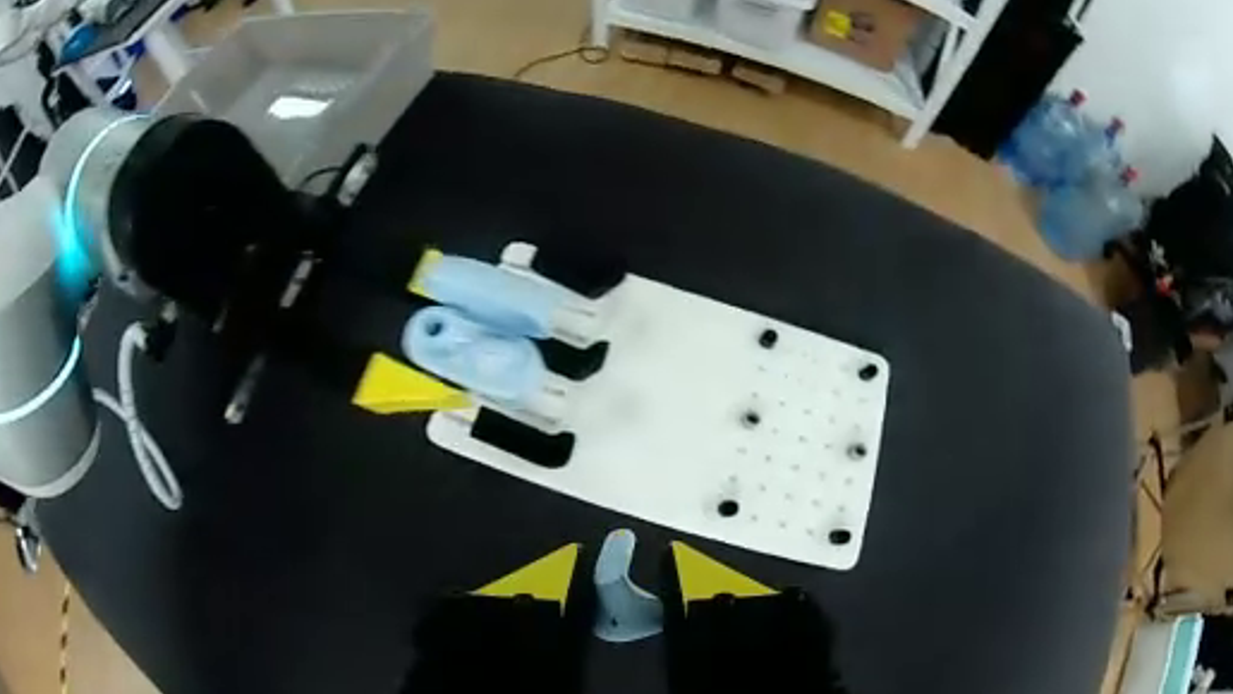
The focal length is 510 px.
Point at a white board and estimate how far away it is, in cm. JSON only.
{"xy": [676, 455], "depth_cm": 31.7}
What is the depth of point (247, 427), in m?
0.301
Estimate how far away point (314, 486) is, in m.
0.294
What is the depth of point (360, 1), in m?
1.701
